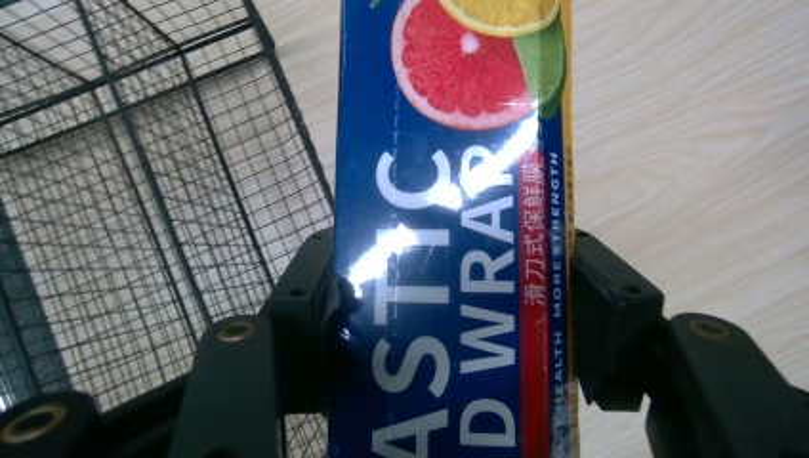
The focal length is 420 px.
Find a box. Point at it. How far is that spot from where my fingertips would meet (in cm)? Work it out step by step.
Where the fingertips would meet: at (439, 256), depth ≈ 11.4 cm
Box: at (453, 386), depth ≈ 7.6 cm
Ahead = object depth - fingertip depth = 7.6 - 11.4 = -3.8 cm
Right of the fingertips ≈ -0.1 cm
Down from the fingertips ≈ 2.2 cm
Total distance = sqrt(ahead^2 + right^2 + down^2) = sqrt((-3.8)^2 + (-0.1)^2 + 2.2^2) = 4.4 cm
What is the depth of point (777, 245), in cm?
34.4
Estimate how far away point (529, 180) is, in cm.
8.0
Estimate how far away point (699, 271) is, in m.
0.34
